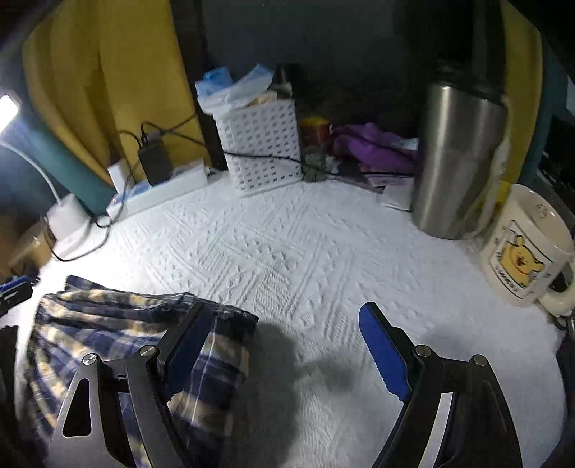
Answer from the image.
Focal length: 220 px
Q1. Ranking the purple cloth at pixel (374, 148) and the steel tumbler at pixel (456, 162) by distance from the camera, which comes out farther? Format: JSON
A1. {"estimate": "purple cloth"}

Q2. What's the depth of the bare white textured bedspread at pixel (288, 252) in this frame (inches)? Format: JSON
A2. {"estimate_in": 9}

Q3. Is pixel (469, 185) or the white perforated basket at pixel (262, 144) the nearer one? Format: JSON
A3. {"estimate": "pixel (469, 185)"}

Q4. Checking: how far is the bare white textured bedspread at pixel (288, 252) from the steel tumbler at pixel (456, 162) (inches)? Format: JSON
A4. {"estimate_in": 7}

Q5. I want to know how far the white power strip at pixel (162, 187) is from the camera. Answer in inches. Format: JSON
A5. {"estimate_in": 11}

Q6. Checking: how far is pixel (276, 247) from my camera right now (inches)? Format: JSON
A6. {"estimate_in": 10}

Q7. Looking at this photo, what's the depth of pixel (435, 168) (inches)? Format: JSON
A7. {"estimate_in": 6}

